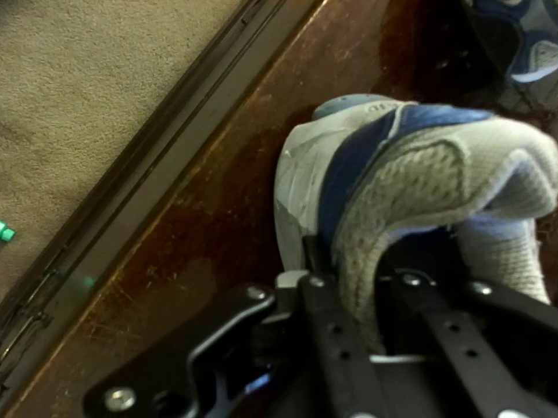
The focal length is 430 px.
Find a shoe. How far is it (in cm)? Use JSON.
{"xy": [397, 169], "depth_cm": 12.6}
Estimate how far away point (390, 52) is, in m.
0.221
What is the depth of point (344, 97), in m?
0.195
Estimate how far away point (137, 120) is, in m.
0.912
